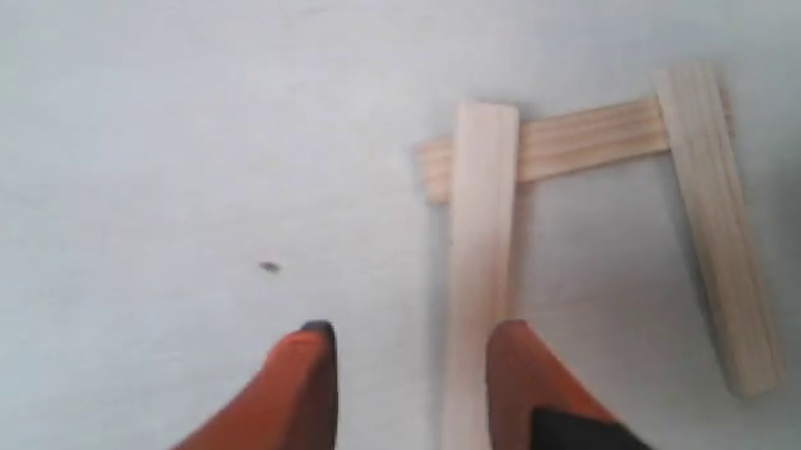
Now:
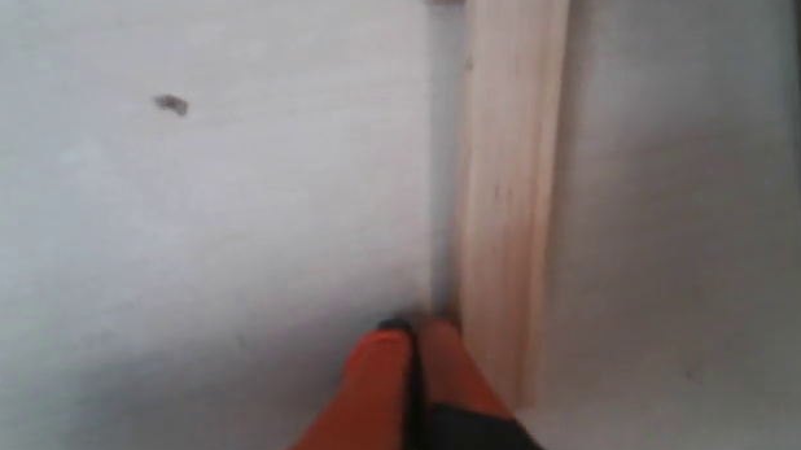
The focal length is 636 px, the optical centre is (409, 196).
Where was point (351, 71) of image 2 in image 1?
[378, 246]
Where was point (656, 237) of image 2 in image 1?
[590, 361]
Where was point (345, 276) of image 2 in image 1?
[369, 379]
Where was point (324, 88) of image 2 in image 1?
[361, 256]
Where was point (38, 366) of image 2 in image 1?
[177, 428]
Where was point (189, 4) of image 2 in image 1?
[285, 208]
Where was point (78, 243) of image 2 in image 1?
[209, 350]
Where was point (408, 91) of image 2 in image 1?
[414, 258]
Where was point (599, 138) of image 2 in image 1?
[544, 289]
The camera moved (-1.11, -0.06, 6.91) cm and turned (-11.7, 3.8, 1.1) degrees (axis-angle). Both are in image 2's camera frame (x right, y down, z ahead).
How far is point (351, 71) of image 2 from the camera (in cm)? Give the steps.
Same point in image 1: (378, 246)
Lens distortion: small
Corrected for the turn = (378, 246) rotated by (11.7, -3.8, -1.1) degrees = (335, 116)
Shift in y = 116 - 71 = 45 px
Pixels from centre = 116 - 196 = -80 px
Depth = (focal length * move down - pixels from centre * move ahead) / shift = (636 * (-0.06) - (-80) * 6.91) / 45 = (-38.16 - (-552.8)) / 45 = 514.64 / 45 = 11.4 cm
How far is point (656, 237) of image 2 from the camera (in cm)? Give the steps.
Same point in image 1: (590, 361)
Lens distortion: small
Corrected for the turn = (590, 361) rotated by (11.7, -3.8, -1.1) degrees = (542, 223)
Shift in x = 542 - 656 = -114 px
Pixels from centre = 542 - 409 = 133 px
Depth = (focal length * move right - pixels from centre * move ahead) / shift = (636 * (-1.11) - 133 * 6.91) / (-114) = (-705.96 - 919.03) / (-114) = -1624.99 / (-114) = 14.3 cm
